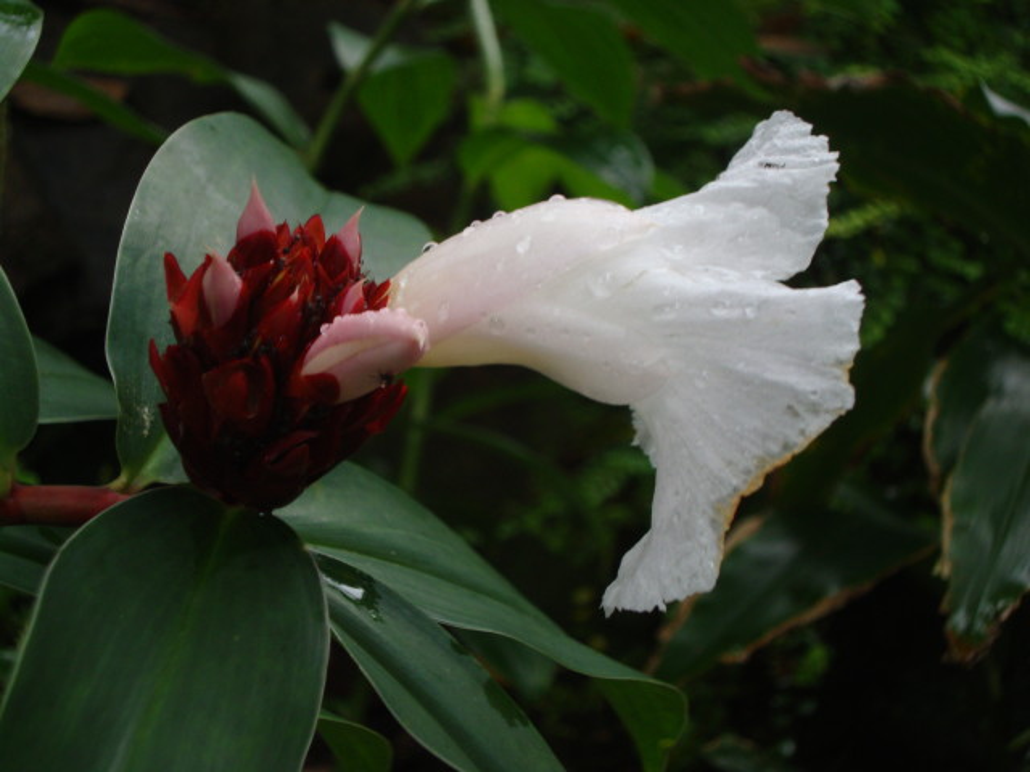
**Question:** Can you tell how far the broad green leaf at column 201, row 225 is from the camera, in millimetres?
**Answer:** I'd say 339 millimetres.

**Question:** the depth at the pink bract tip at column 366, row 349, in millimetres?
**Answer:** It's roughly 277 millimetres from the lens.

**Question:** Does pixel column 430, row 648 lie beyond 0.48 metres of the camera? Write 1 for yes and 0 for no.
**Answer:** 0

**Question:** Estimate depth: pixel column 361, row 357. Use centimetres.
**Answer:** Roughly 28 centimetres from the viewpoint.

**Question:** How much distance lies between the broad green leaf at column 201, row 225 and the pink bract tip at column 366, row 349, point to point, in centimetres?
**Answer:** The distance is about 8 centimetres.

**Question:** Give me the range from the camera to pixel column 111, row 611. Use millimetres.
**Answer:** 266 millimetres.

